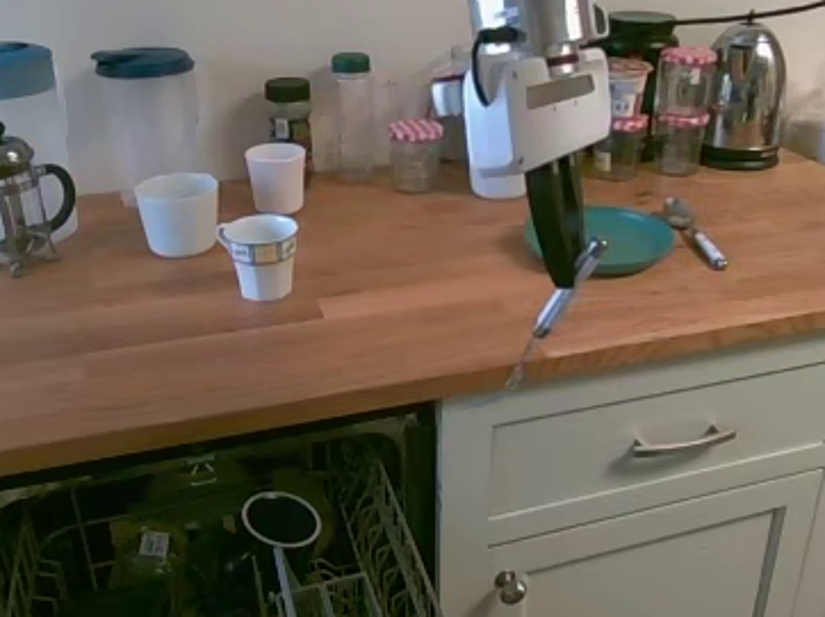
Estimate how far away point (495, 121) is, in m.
0.586
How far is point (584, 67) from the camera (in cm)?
69.9
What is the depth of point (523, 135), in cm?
60.0
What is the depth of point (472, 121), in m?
0.595
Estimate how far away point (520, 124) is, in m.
0.598
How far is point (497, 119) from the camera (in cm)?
58.5
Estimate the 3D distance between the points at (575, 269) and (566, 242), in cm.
2.5
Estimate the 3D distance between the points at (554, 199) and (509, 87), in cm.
10.9
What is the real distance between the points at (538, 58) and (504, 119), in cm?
7.4
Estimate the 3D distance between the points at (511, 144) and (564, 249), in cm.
12.2
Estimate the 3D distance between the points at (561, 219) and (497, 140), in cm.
10.7
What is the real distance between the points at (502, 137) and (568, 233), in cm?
12.3
